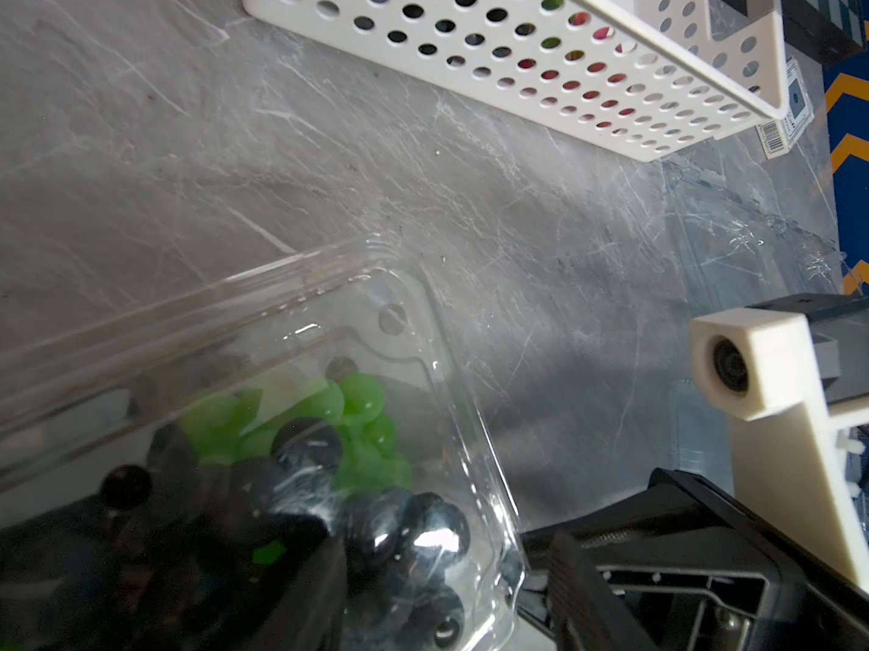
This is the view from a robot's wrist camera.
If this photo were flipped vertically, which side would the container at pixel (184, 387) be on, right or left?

Left.

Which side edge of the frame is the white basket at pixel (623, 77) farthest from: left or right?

Left.

